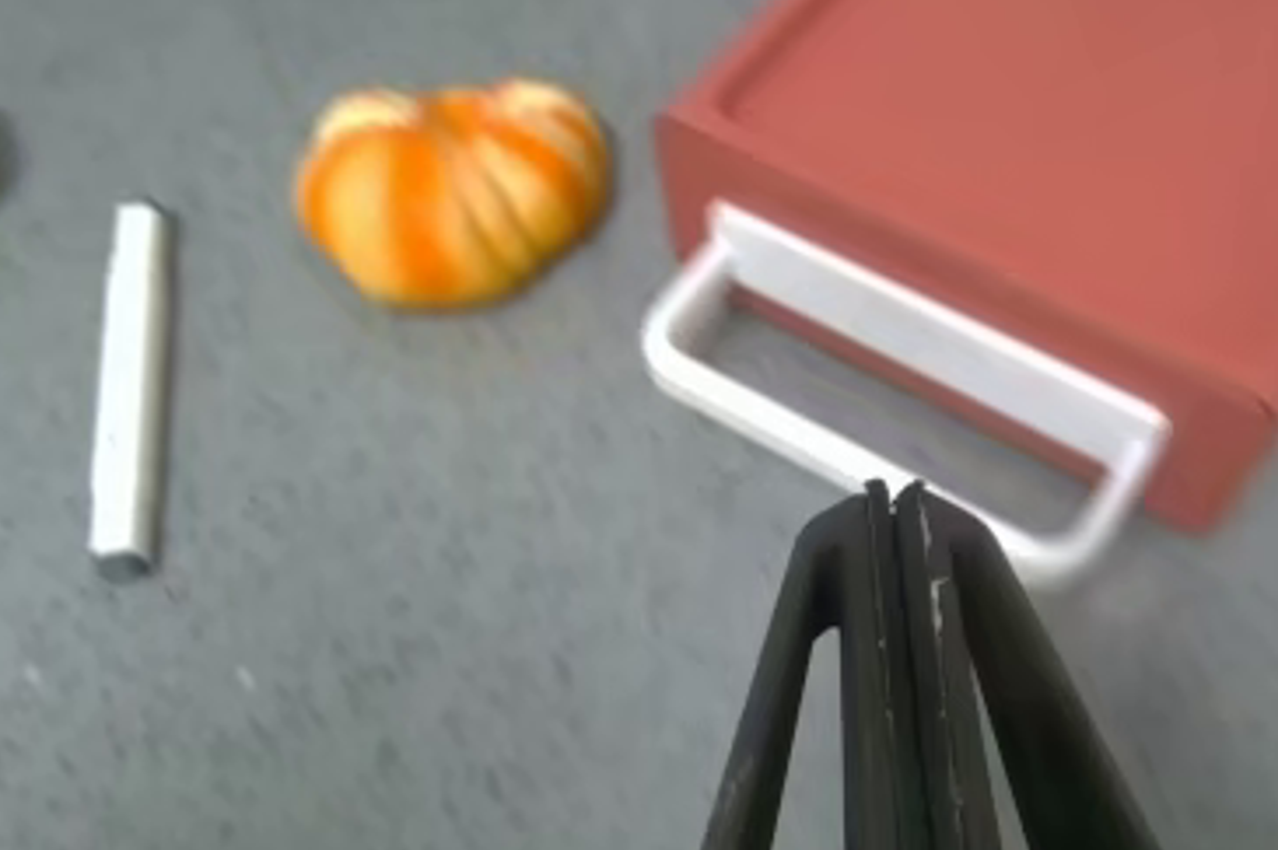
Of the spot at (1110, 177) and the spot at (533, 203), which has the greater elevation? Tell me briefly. It's the spot at (1110, 177).
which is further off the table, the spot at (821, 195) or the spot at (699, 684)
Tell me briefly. It's the spot at (821, 195).
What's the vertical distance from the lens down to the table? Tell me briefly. The camera is at 319 mm.
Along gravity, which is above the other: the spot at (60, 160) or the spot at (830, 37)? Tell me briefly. The spot at (830, 37) is higher.
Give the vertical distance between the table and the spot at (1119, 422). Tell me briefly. Its height is 51 mm.
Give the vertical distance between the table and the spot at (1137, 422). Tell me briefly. It's 54 mm up.
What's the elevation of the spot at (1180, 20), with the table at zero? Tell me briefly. It's 72 mm up.
